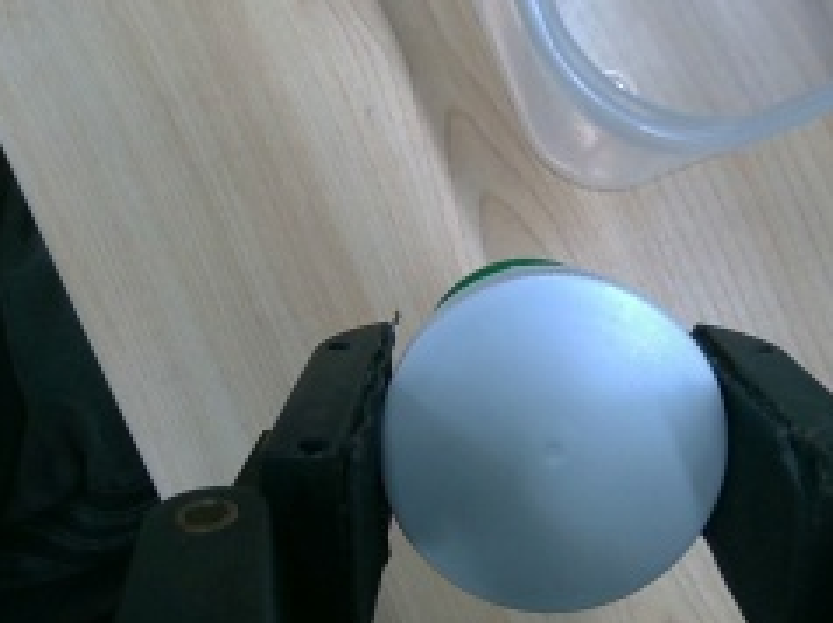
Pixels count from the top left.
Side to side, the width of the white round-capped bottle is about four centimetres.
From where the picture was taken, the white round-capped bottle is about eight centimetres away.
